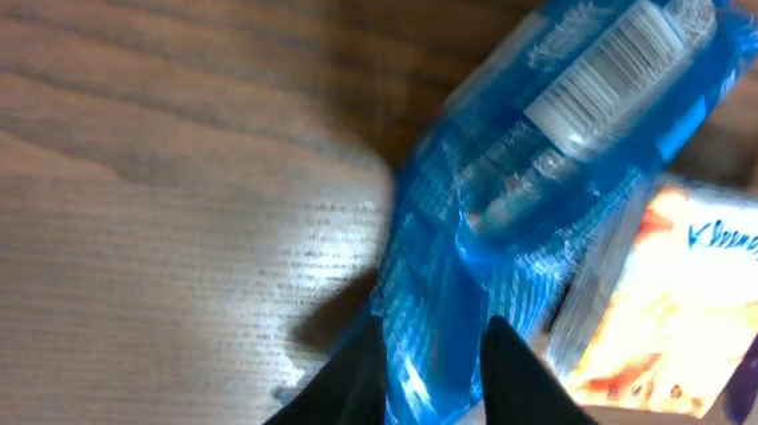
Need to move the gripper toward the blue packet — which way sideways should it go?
right
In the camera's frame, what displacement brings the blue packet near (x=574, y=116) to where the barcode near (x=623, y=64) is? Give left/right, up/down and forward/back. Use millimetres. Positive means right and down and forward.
10, -11, -2
